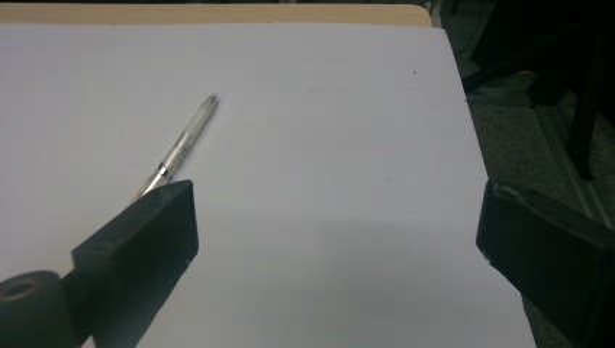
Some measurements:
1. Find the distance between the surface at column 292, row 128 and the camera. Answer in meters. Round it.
0.27 meters
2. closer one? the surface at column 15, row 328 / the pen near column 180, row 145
the surface at column 15, row 328
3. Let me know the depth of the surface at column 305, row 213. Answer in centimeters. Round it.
22 centimeters
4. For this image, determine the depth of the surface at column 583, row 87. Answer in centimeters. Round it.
100 centimeters
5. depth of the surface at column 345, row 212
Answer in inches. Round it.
9 inches
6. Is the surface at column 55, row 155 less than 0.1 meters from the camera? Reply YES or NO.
NO
